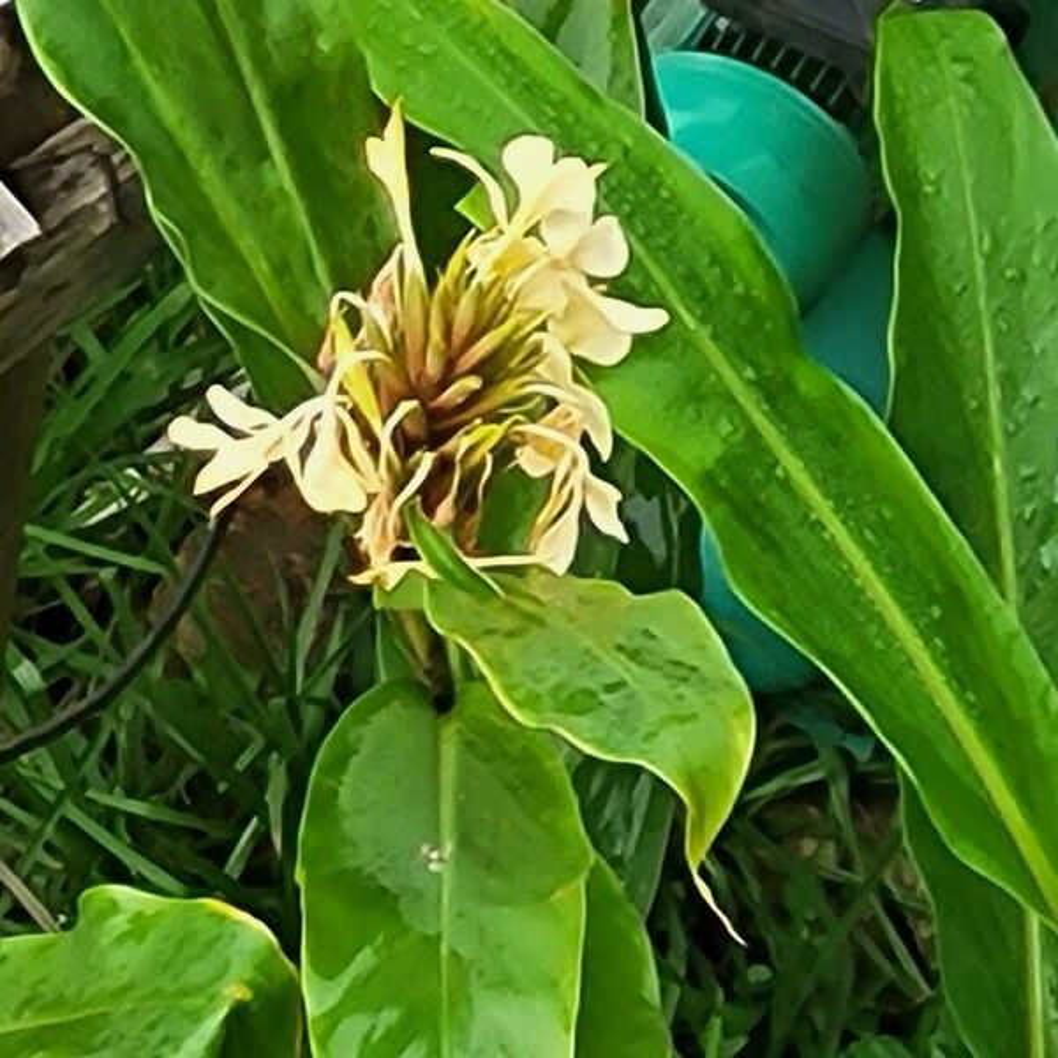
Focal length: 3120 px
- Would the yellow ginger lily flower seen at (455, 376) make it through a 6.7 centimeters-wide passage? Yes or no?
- No.
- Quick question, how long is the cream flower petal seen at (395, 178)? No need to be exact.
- About 6 centimeters.
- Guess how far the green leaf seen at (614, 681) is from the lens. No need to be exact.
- About 108 centimeters.
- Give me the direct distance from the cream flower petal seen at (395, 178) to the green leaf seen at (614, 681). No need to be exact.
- About 19 centimeters.
